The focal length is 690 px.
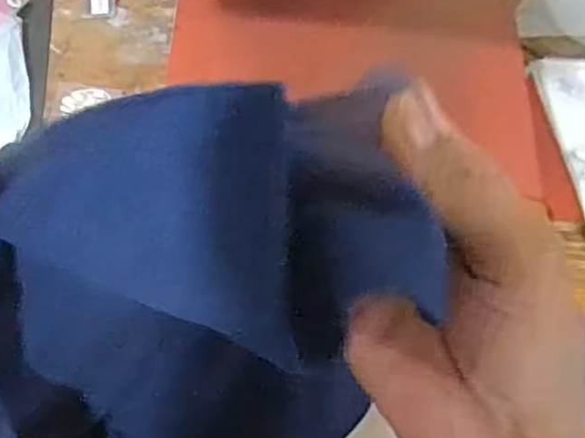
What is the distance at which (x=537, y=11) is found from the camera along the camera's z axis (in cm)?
111.7

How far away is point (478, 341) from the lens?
9.21 inches

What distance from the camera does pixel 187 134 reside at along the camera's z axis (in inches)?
7.14

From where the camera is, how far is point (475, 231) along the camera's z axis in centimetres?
22.6

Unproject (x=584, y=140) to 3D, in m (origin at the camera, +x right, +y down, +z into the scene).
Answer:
(0.345, -0.093, 1.052)

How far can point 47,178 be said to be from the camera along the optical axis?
0.19 metres

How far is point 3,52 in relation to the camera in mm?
867

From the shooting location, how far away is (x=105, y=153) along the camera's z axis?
187 mm

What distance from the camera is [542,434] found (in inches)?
9.52

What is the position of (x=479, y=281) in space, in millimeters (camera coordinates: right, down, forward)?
(51, 20, 230)

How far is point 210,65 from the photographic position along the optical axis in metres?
0.81

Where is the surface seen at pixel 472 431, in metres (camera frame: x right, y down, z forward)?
(0.054, 0.070, 0.244)
